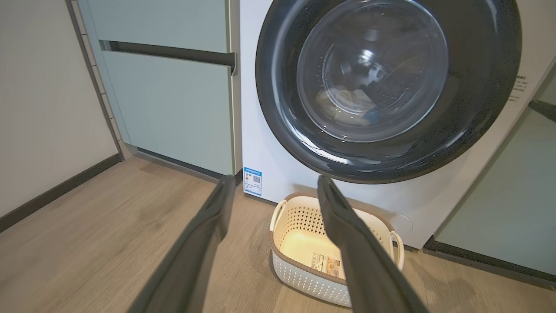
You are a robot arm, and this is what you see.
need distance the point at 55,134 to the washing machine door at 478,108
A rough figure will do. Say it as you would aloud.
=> one hundred twenty-two centimetres
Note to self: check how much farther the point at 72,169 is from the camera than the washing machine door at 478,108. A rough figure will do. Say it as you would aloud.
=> forty-five centimetres
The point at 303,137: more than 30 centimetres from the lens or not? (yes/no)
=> yes
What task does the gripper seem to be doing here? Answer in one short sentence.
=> It seems to be doing a laundry task, such as moving clothes between the washing machine and a basket.
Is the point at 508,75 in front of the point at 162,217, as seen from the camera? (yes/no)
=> yes
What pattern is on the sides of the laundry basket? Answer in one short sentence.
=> Its sides are perforated with rows of small holes.
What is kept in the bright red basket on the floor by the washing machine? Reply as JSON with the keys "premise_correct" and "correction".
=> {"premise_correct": false, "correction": "The basket on the floor is cream or white, not bright red."}
